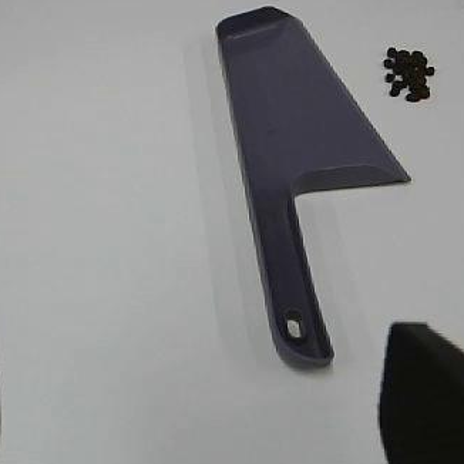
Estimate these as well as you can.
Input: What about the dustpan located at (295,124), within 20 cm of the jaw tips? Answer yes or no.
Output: no
